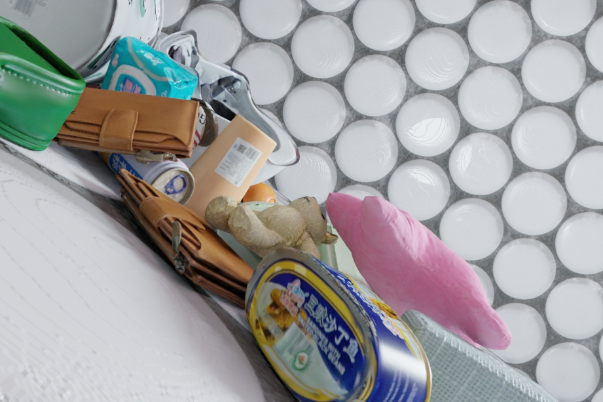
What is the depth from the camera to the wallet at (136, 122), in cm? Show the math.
Edges: (62, 124), (194, 140)
True size across the view ≈ 12.2 cm
Apparent size = √((194 - 62)² + (140 - 124)²) = 133 px
Focal length ≈ 600 px
Distance = focal length × true size / apparent size = 600 × 12.2 / 133 = 55.0 cm
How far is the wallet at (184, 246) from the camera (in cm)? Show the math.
Edges: (116, 174), (243, 301)
True size across the view ≈ 14.3 cm
Apparent size = √((243 - 116)² + (301 - 174)²) = 180 px
Distance = focal length × true size / apparent size = 600 × 14.3 / 180 = 47.7 cm
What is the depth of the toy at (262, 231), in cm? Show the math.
Edges: (204, 220), (327, 221)
True size across the view ≈ 11.2 cm
Apparent size = √((327 - 204)² + (221 - 220)²) = 123 px
Distance = focal length × true size / apparent size = 600 × 11.2 / 123 = 54.6 cm
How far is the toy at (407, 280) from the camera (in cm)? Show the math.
Edges: (327, 196), (503, 350)
True size across the view ≈ 21.2 cm
Apparent size = √((503 - 327)² + (350 - 196)²) = 234 px
Distance = focal length × true size / apparent size = 600 × 21.2 / 234 = 54.4 cm
